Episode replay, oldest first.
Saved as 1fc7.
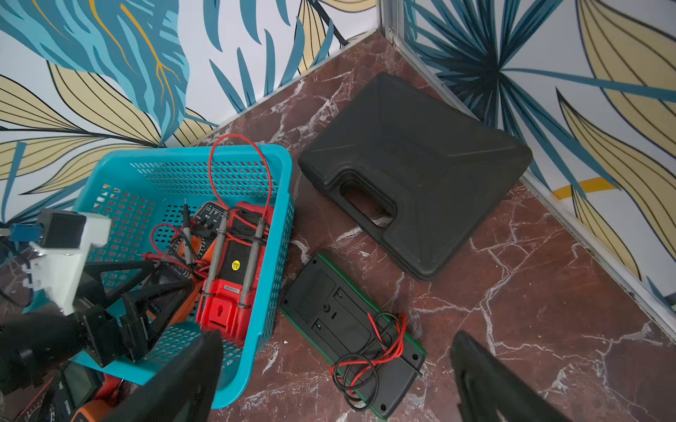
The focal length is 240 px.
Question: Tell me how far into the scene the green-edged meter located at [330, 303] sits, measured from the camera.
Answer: 29.8 centimetres

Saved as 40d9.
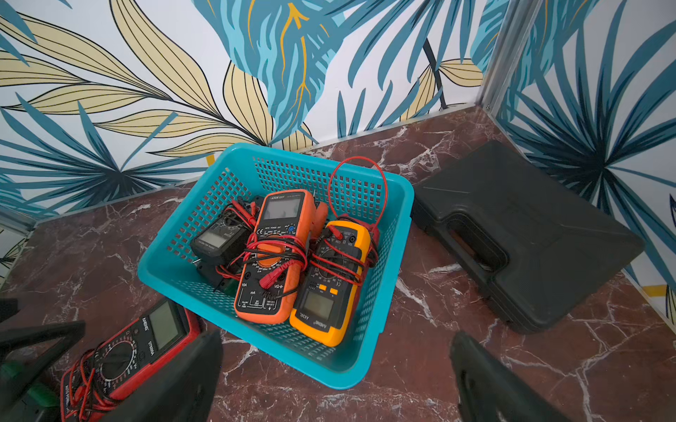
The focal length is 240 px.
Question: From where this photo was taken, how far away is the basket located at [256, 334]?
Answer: 27.1 centimetres

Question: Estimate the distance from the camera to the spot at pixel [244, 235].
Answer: 38.6 centimetres

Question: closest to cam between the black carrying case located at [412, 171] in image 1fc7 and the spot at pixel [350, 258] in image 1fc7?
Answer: the black carrying case located at [412, 171] in image 1fc7

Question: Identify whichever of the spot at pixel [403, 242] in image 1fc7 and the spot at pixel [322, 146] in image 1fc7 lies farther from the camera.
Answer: the spot at pixel [322, 146] in image 1fc7

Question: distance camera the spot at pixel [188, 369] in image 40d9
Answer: 7.5 centimetres

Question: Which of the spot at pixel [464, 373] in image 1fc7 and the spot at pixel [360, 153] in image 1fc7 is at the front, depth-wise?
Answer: the spot at pixel [464, 373] in image 1fc7

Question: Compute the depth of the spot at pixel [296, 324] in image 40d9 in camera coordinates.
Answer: 29.2 centimetres

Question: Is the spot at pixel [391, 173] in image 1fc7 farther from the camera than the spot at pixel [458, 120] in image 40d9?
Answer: nope

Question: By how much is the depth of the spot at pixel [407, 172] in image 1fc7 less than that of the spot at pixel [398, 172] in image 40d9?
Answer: 20.1 centimetres

